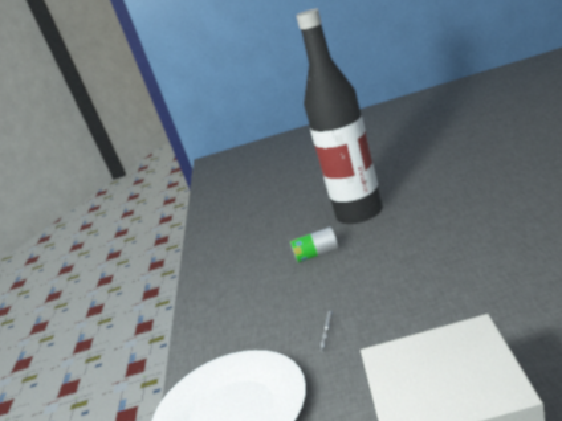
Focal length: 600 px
Could you estimate how far the plate at [227, 411] is from the camera?
Around 0.611 m.

Tell me how far into the scene the box at [455, 411] sits, measured from the camera.
Around 0.427 m.

Please report the distance between the lens and the bottle at [338, 130].
Around 0.834 m.

Pixel [406, 351] or the battery at [314, 245]: which one is nearer the camera?
Pixel [406, 351].

Are the camera and pixel [328, 76] separated by more than 1.5 m? Yes or no?
No.

Is it the case that pixel [198, 413] lies farther from the camera than pixel [370, 356]? Yes or no?
Yes.

